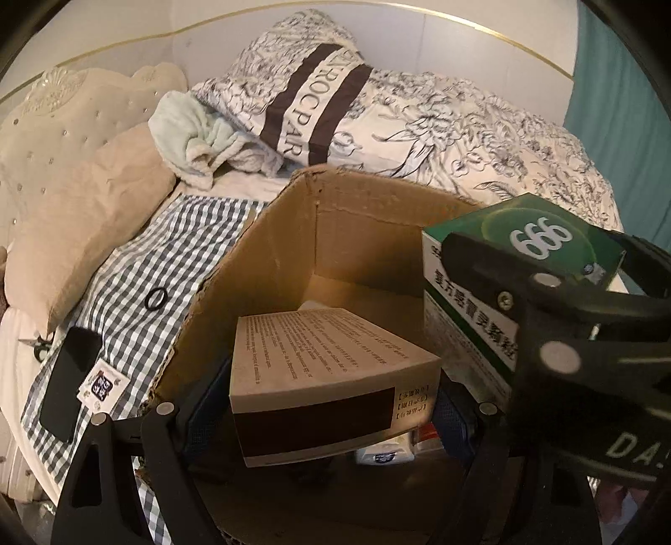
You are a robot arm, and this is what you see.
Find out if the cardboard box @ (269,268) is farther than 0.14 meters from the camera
yep
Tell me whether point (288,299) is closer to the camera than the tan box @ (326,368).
nope
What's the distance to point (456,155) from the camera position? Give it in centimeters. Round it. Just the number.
37
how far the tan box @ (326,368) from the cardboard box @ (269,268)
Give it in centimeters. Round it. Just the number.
13
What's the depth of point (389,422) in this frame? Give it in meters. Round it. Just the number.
0.08
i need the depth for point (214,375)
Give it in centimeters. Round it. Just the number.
9
